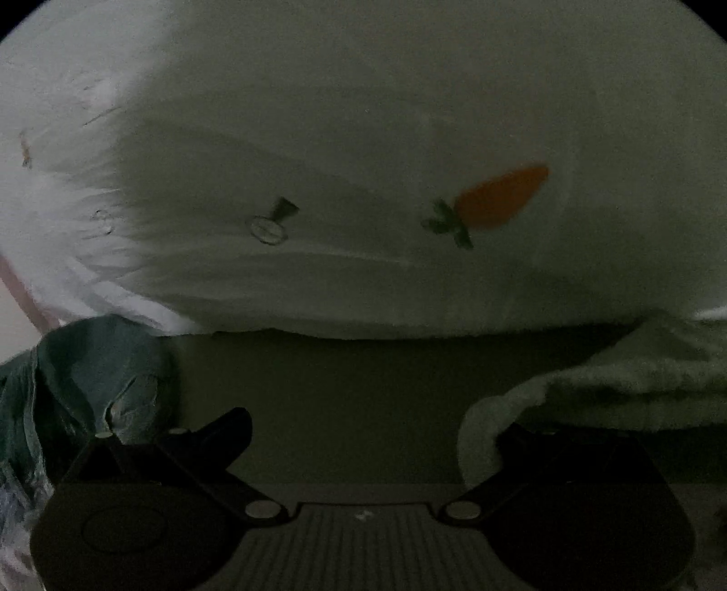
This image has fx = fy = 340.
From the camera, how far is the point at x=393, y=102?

153 millimetres

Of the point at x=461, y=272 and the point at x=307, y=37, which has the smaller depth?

the point at x=307, y=37

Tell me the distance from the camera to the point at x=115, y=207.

226 millimetres

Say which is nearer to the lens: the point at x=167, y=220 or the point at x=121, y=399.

the point at x=167, y=220

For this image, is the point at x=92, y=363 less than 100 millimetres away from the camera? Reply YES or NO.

NO

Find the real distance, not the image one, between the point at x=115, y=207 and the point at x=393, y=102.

246 millimetres

